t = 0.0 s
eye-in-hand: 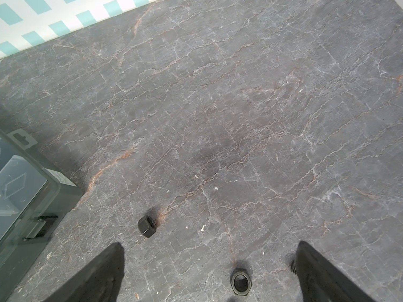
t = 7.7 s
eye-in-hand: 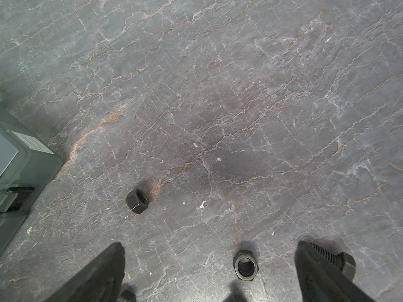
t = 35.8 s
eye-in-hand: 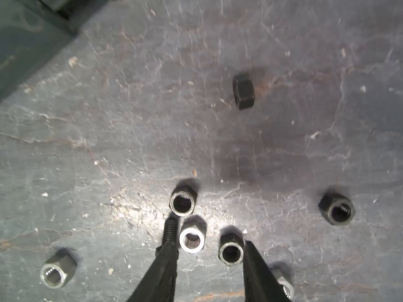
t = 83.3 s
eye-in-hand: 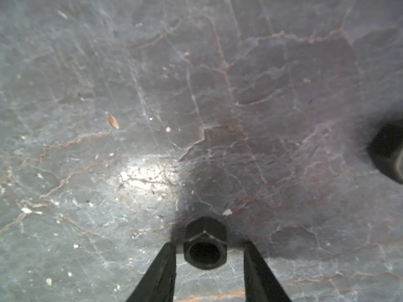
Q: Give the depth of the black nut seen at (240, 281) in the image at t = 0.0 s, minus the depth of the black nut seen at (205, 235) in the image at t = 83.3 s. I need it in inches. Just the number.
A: 4.2
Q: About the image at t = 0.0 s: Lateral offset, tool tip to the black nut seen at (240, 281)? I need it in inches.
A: right 1.3
